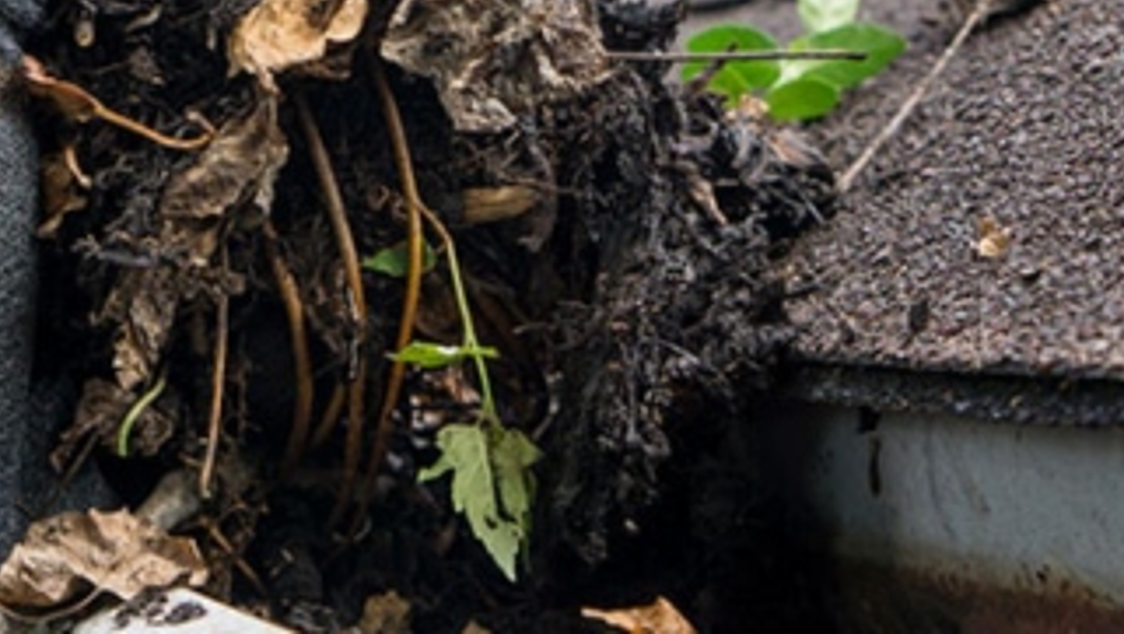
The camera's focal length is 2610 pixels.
Prompt: How wide must the gripper open to fit around the green foliage near (481, 439)? A rough figure will do.
Response: It measures about 18 mm.

Prompt: What's the as-the-crow-flies distance from the twig near (411, 267) to the green foliage near (481, 439)? A rough figure will do.
Response: 30 mm

Prompt: length the twig near (411, 267) please
A rough figure will do.
Response: 74 mm, roughly.

Prompt: What's the biggest dimension of the green foliage near (481, 439)? A rough figure will do.
Response: Looks like 58 mm.

